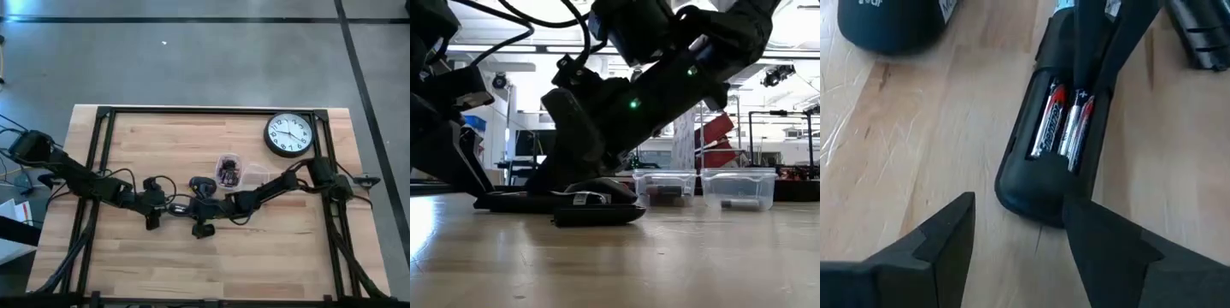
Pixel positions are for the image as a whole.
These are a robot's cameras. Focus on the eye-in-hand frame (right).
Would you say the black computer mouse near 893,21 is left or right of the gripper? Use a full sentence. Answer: With the gripper as reference, the black computer mouse near 893,21 sits to the left.
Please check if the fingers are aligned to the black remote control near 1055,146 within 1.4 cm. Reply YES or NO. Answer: NO
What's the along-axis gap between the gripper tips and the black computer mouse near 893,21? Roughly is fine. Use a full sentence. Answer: The fingertips would draw level with the black computer mouse near 893,21 after a forward move of 6 cm.
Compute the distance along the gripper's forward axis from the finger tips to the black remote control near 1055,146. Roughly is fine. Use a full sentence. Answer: Projected onto the approach axis, the distance from the fingertips to the black remote control near 1055,146 comes to 2 cm.
